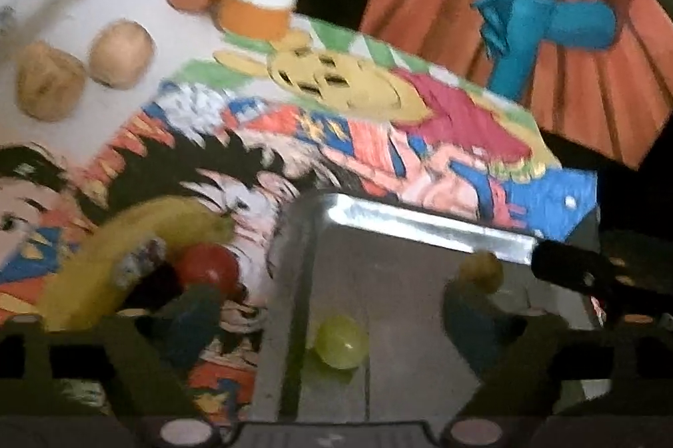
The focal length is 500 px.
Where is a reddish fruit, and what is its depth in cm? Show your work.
Position in the image: (206, 261)
Opposite edges: (177, 260), (239, 275)
Apparent size = sqrt((239 - 177)**2 + (275 - 260)**2) = 64 px
Actual size ~ 3.0 cm
Distance = focal length * actual size / apparent size = 500 * 3.0 / 64 = 23.4 cm
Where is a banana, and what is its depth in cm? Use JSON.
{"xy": [80, 295], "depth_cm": 17.5}
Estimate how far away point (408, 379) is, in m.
0.23
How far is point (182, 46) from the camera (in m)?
0.46
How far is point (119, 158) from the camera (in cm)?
29.9
